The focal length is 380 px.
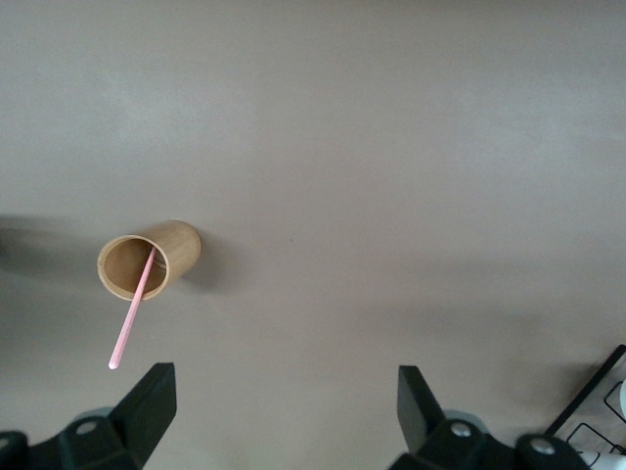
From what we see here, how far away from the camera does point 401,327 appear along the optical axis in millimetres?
577

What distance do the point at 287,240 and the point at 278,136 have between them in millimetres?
147

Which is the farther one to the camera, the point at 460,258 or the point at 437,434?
the point at 460,258

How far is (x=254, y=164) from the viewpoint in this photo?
532 millimetres

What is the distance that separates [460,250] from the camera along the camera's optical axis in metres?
0.555

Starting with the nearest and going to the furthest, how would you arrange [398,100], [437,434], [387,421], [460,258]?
[437,434]
[398,100]
[460,258]
[387,421]

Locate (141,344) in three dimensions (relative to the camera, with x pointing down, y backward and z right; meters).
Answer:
(0.166, -0.582, -0.269)

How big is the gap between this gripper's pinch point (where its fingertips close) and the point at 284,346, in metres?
0.434

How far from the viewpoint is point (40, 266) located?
0.559m

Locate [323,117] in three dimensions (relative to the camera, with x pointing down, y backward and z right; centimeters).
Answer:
(-16.3, -52.1, 1.1)

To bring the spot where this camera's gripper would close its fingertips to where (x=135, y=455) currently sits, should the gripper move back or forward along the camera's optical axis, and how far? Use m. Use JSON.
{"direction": "back", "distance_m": 0.048}

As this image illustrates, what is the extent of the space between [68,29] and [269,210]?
1.169ft

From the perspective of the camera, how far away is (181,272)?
1.592 ft

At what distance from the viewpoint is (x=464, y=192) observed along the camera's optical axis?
0.540 metres

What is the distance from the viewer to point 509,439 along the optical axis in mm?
612

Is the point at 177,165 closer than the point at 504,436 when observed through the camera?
Yes

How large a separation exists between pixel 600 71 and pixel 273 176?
1.537 feet

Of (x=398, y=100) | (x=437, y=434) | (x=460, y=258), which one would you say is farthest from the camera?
(x=460, y=258)

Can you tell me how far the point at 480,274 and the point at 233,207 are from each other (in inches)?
14.86

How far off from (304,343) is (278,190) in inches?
9.28

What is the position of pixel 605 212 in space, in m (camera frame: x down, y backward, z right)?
(-0.034, -0.545, 0.423)

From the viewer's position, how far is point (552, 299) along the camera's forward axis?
569 millimetres

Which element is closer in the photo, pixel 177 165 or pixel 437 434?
pixel 437 434

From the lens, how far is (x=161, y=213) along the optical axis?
54.5 centimetres

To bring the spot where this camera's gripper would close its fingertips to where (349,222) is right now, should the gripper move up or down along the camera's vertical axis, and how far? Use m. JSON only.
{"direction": "up", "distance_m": 0.080}

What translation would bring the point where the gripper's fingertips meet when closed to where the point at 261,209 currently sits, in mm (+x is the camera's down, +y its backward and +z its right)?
(-99, -380, -66)

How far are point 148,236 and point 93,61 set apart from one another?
0.267 metres
